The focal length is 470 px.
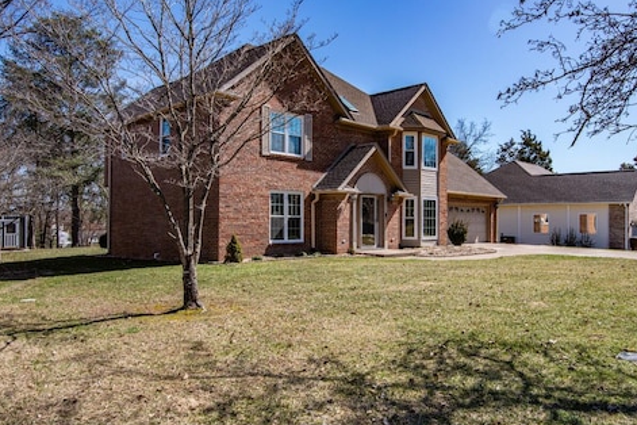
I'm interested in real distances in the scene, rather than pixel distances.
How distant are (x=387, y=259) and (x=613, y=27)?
13727 mm

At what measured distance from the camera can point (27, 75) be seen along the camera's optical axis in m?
8.61

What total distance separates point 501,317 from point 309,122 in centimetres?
1255

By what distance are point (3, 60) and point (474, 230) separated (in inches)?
955

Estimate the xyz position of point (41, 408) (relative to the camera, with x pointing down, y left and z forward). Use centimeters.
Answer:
(178, 252, 444)

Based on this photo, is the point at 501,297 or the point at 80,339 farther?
the point at 501,297

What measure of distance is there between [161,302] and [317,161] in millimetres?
10797

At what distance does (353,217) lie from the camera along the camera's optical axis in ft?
62.4

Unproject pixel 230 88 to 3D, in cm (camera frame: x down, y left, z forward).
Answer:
(-400, 283, 1536)

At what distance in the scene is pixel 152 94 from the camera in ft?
34.6

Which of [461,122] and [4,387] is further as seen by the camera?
[461,122]

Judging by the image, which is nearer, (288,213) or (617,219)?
(288,213)

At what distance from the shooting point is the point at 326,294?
32.0 ft

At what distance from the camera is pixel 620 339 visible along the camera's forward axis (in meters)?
6.23

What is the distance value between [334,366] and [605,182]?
32.3 m

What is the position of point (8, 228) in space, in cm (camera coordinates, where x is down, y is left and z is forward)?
(95, 1916, 3014)

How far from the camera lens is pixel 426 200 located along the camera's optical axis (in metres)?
22.0

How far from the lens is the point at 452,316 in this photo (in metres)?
7.70

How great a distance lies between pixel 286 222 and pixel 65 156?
64.8ft

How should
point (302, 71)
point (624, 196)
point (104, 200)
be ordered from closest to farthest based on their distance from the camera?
point (302, 71) → point (624, 196) → point (104, 200)

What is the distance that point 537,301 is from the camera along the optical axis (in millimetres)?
8941

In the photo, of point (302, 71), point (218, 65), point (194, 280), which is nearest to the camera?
point (194, 280)

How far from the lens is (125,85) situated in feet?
26.7
